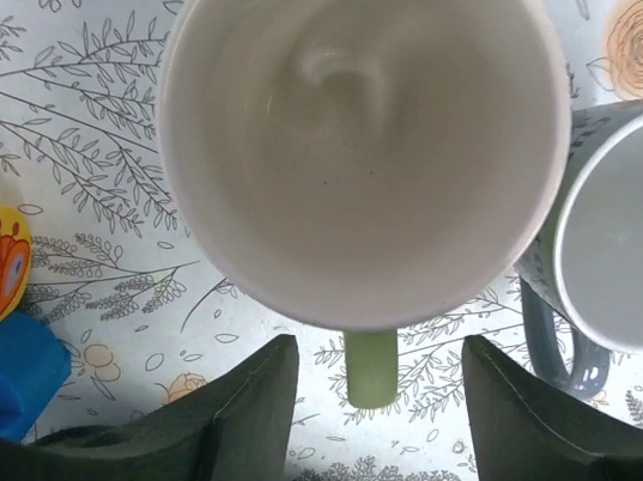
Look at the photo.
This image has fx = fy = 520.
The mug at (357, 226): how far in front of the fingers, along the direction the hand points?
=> 1.3 cm
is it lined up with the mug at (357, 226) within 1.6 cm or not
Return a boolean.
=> False
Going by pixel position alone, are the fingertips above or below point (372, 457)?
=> Above
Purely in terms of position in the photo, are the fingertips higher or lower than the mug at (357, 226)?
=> Lower
